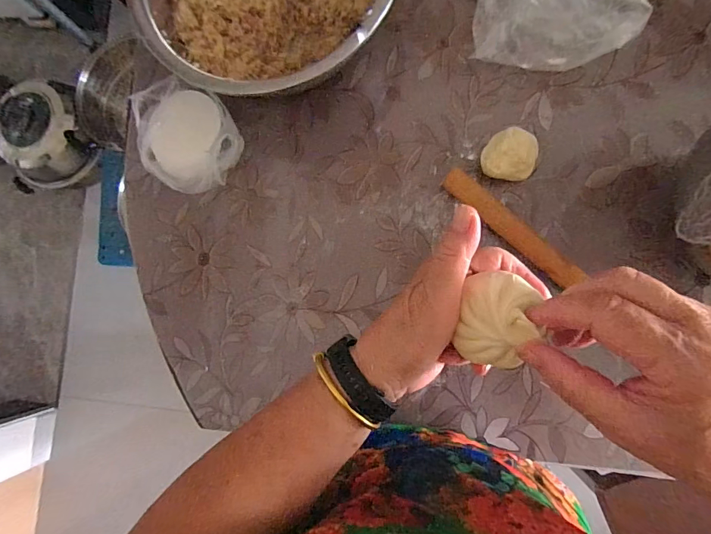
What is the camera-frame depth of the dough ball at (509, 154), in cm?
48.3
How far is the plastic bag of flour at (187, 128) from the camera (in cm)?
53.2
